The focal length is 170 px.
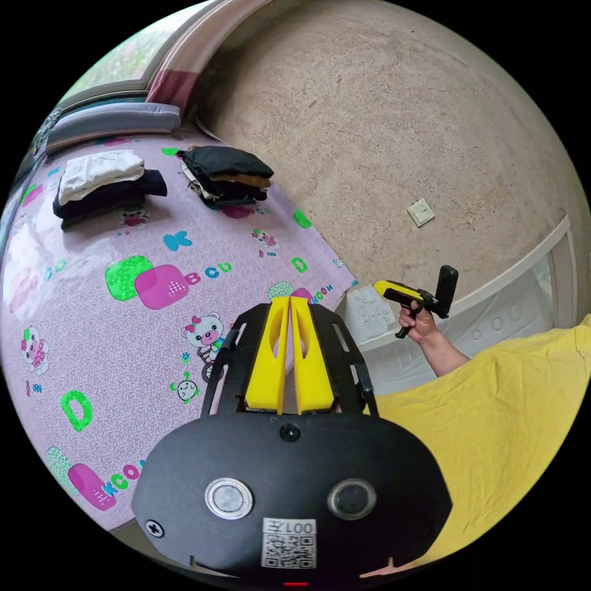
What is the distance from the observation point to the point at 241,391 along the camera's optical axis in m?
0.063

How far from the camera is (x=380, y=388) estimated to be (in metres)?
1.449

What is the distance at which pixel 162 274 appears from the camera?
1.056 ft

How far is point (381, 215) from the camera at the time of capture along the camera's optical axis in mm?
625

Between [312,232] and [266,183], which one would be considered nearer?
[266,183]

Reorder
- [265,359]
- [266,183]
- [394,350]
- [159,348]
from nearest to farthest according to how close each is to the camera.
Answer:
1. [265,359]
2. [159,348]
3. [266,183]
4. [394,350]

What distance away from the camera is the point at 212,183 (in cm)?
43.0

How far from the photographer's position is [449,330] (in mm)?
985

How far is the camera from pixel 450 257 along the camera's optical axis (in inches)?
21.57

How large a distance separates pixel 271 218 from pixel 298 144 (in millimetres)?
393

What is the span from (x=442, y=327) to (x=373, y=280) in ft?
2.603

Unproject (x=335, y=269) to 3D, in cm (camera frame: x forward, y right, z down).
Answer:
(82.5, 18.3, -14.7)

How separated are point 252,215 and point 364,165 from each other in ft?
1.685

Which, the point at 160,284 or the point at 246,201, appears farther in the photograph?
the point at 246,201

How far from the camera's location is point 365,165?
1.814 ft

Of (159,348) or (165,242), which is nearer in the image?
(159,348)

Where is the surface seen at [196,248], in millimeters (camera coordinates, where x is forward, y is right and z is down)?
(416, -277, -142)

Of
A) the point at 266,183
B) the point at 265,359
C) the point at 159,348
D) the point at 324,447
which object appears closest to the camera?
the point at 324,447

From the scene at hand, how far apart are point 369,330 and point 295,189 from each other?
0.821 m

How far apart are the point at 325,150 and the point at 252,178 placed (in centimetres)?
37.3

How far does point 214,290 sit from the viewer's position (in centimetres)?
39.7

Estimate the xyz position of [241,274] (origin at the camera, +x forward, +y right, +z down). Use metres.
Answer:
(0.478, -0.161, -0.074)

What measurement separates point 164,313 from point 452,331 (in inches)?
62.52
